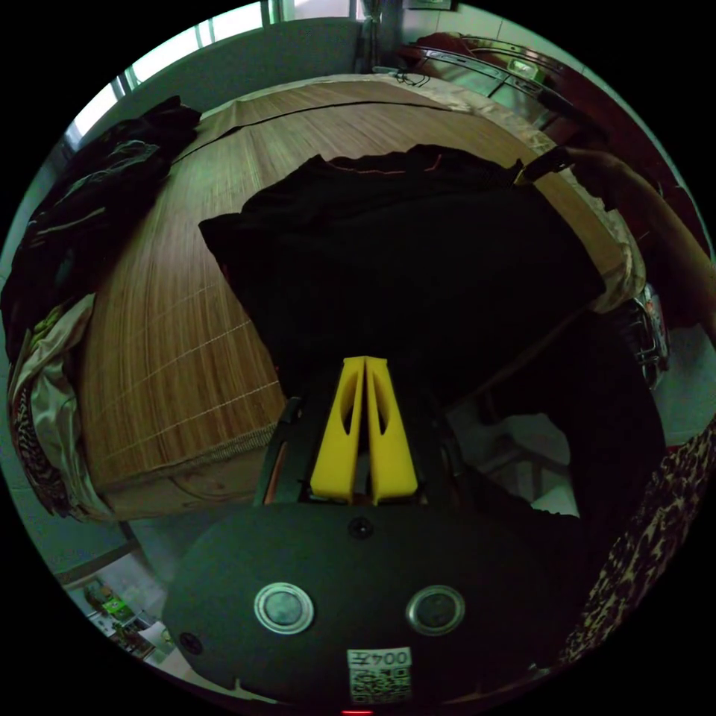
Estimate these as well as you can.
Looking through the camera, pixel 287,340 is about 0.189 m away.
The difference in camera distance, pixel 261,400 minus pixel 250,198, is -0.033 m.
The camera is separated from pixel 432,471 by 0.065 m.
